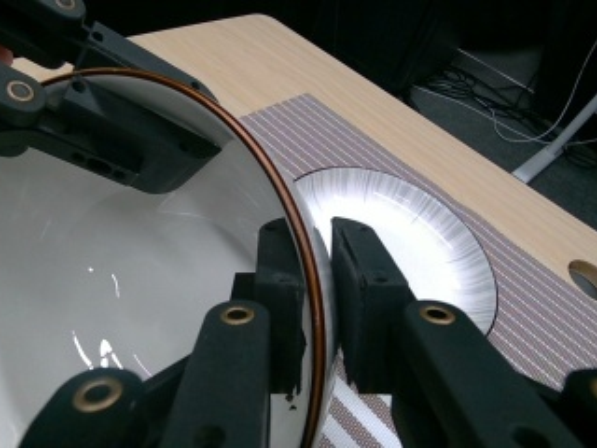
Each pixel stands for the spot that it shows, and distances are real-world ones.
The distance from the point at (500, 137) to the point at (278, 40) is 1.62m.
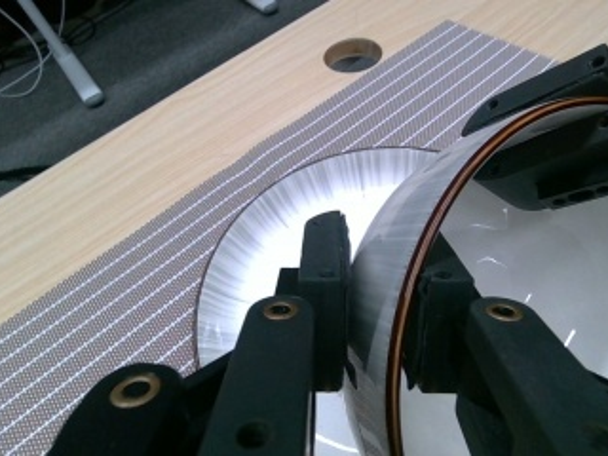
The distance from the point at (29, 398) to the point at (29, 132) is 1.53m.
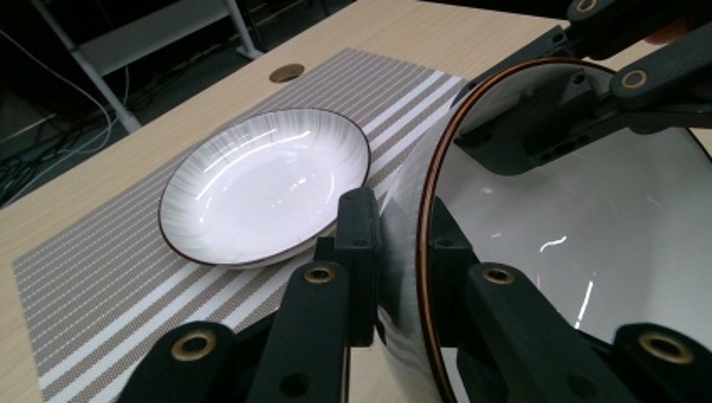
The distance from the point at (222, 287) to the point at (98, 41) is 1.82m.
